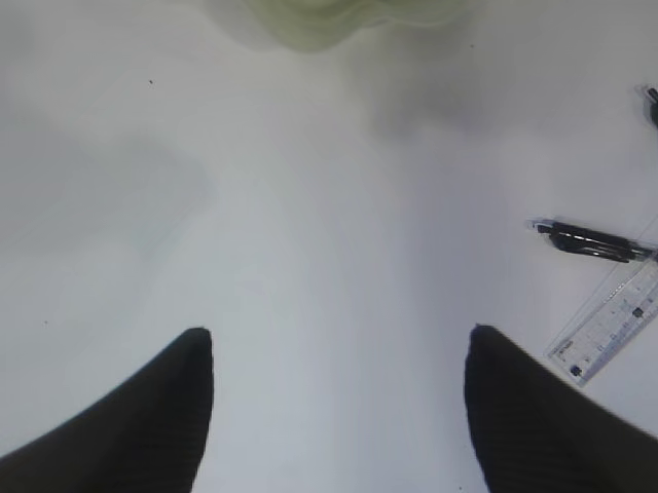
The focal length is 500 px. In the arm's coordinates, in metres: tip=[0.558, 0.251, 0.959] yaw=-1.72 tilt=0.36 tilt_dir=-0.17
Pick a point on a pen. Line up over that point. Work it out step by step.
Pen: pixel (586, 238)
Going straight down, the gripper lands at: (331, 280)
Error right in the image ≈ 0.151 m
Error up in the image ≈ 0.027 m
Image right, in the arm's axes = (cos(yaw), sin(yaw)) = (cos(-1.72), sin(-1.72)) = (-0.149, -0.989)
Image up, in the arm's axes = (-sin(yaw), cos(yaw)) = (0.989, -0.149)
Move = error right × image right + error up × image up = 0.151 × (-0.149, -0.989) + 0.027 × (0.989, -0.149) = (0.004, -0.153) m
Target = tip + move = (0.558, 0.251) + (0.004, -0.153) = (0.562, 0.098) m
Distance to move = √(0.004² + (-0.153)²) = 0.153 m
Lined up before moving (within 0.02 m)? 0.153 ≥ 0.02, so no
